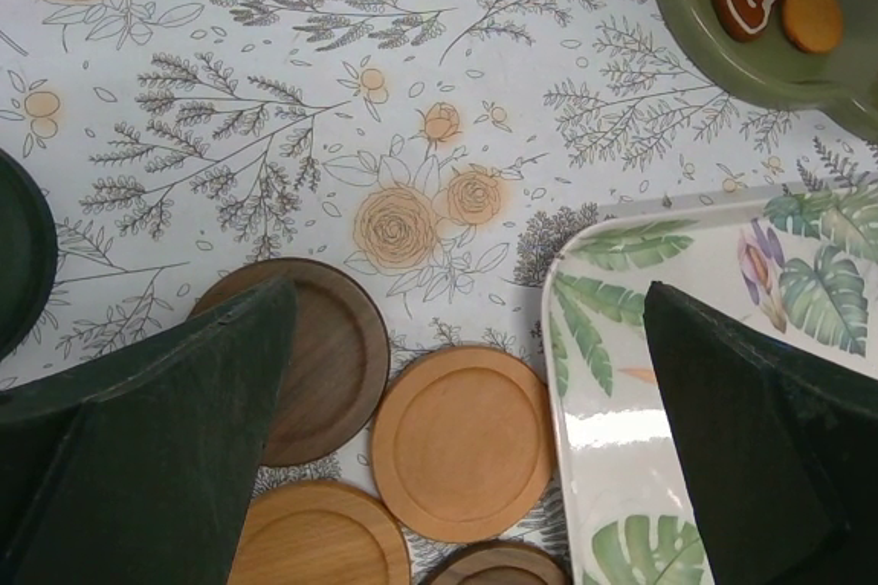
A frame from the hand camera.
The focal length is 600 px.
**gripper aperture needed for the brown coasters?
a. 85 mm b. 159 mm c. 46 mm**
a

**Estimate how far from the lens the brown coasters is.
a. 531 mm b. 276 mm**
b

